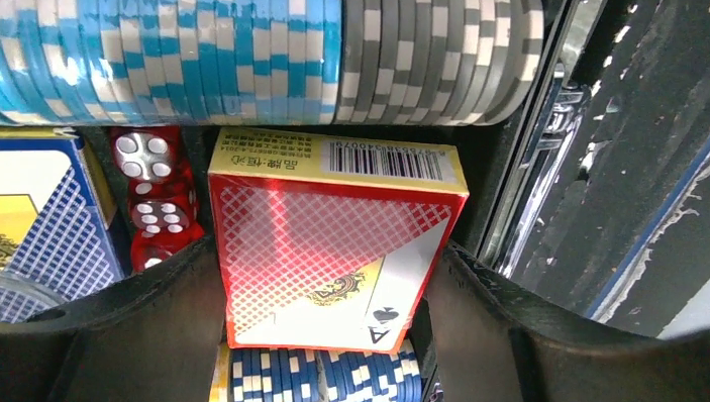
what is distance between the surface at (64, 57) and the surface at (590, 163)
17.7 cm.

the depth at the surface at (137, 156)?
11.7 cm.

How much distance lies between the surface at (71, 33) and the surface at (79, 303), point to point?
5.0 cm.

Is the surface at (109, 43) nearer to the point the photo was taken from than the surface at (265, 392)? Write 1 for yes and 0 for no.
1

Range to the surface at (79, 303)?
8.3 cm.

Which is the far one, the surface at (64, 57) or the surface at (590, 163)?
The surface at (590, 163).

